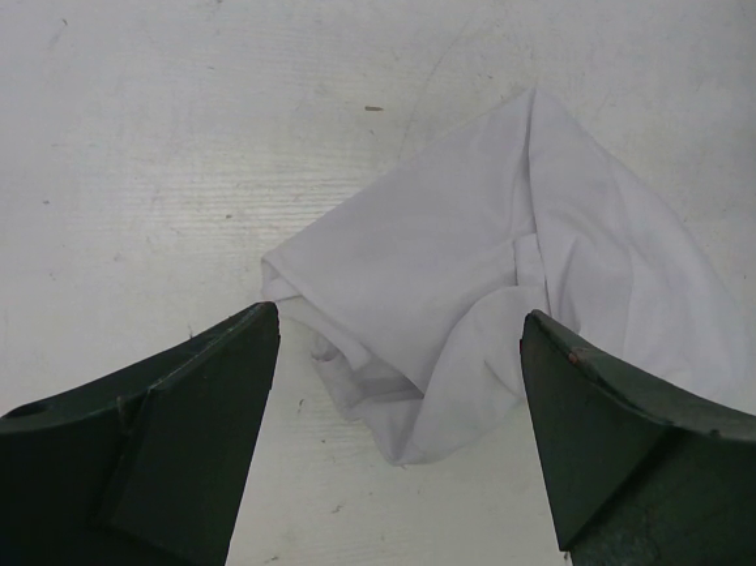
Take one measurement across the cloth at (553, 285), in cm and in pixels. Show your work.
Physical size ≈ 29.0 cm
Opposite edges: (351, 418), (669, 210)
Size in the image = √((669 − 351)² + (418 − 210)²) = 380 px
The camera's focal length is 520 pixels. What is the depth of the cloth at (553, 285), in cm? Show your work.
Depth = focal length × physical size ÷ size in the image = 520 × 29.0 ÷ 380 = 39.7 cm
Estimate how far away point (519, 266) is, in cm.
37.9
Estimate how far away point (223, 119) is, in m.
0.340
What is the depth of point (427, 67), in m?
0.366
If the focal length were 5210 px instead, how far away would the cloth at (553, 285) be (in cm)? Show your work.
Depth = focal length × physical size ÷ size in the image = 5210 × 29.0 ÷ 380 = 397.6 cm
